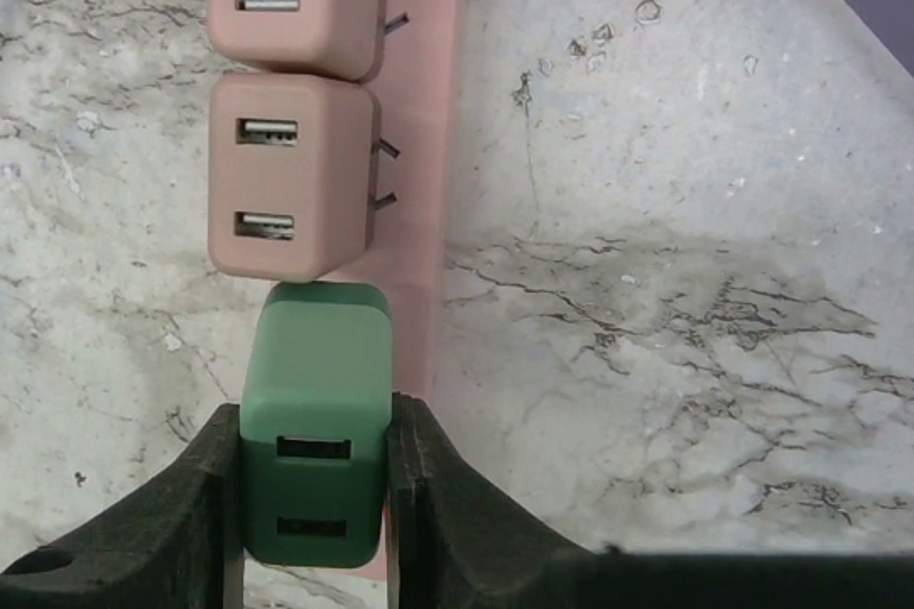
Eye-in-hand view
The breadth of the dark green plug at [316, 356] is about 25 mm.
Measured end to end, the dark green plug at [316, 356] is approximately 56 mm.
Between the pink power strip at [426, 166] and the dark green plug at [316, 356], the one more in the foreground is the dark green plug.
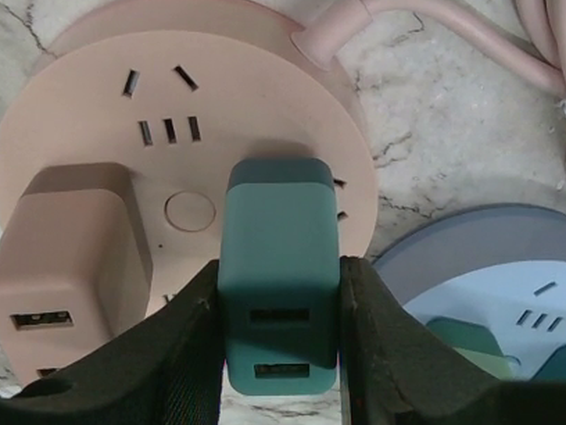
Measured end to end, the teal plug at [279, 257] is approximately 56 mm.
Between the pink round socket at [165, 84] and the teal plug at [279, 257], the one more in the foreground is the teal plug.
